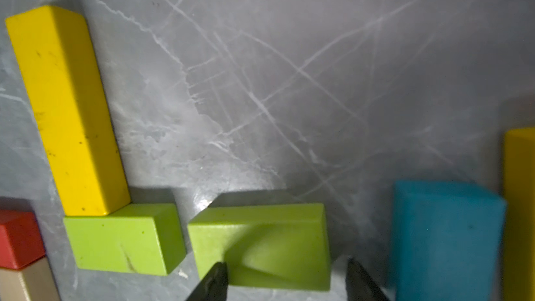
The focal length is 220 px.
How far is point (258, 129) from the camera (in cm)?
9.6
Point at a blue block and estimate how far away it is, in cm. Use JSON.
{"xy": [443, 247], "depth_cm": 7.4}
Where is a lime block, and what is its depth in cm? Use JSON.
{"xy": [120, 240], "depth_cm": 11.0}
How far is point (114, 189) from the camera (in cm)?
11.3
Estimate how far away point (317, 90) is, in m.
0.087
